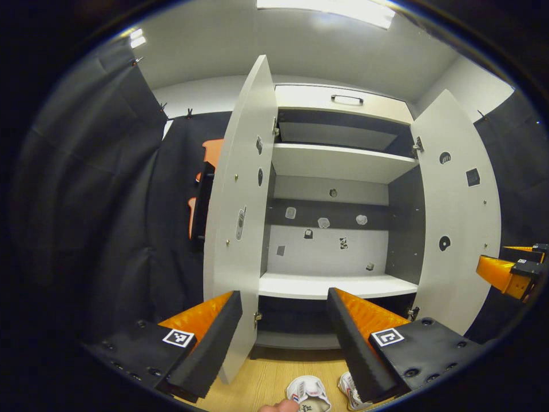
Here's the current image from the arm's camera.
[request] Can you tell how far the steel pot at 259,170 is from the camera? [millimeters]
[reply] not found
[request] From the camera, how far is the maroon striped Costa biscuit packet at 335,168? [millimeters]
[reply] not in the image
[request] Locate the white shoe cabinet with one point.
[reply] 338,163
